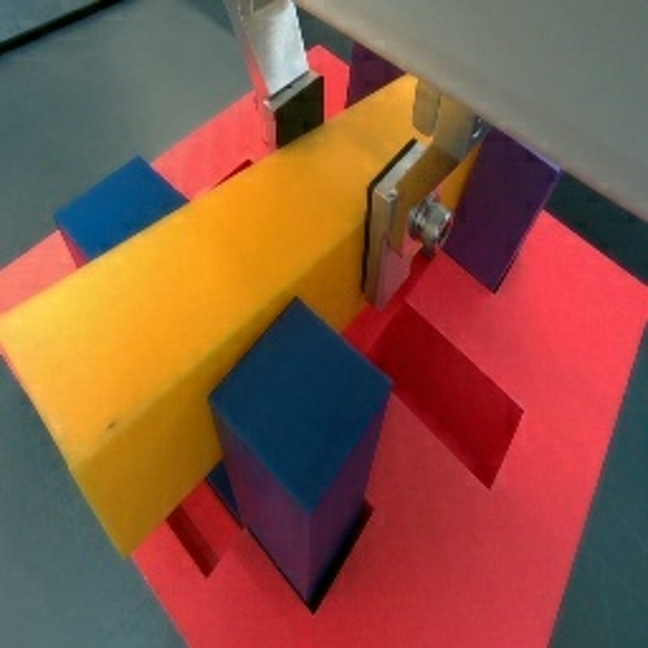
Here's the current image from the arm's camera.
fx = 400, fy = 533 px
> The point at 545,396 is less than 30 cm from camera, true?
Yes
> how much deeper in the frame is the point at 550,264 than the point at 112,370
I need it in cm.
12 cm
> Of the point at 64,140 and the point at 231,269, which sits deeper in the scene?
The point at 64,140
